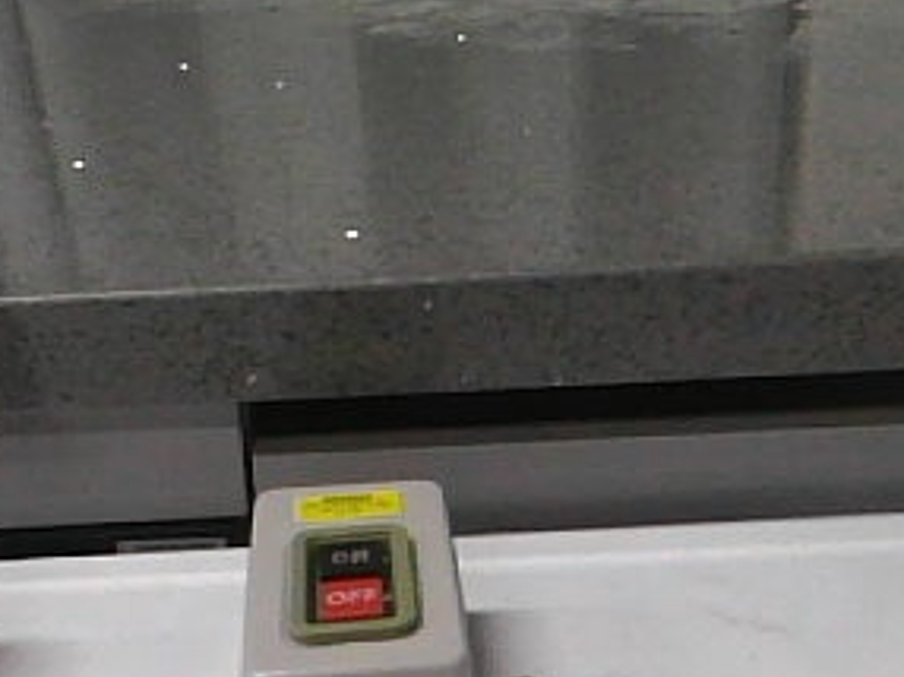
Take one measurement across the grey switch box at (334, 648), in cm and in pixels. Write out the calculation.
Actual span: about 5.6 cm
Edges: (244, 648), (469, 648)
Span in the image = 469 - 244 = 225 px
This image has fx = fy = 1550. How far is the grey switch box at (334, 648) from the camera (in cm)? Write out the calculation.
Depth = focal length * actual span / span in the image = 1550 * 5.6 / 225 = 38.6 cm
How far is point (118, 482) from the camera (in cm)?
53.5
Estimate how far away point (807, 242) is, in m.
0.49
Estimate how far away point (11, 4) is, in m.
1.00
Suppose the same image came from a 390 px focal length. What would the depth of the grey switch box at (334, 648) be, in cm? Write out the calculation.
Depth = focal length * actual span / span in the image = 390 * 5.6 / 225 = 9.7 cm
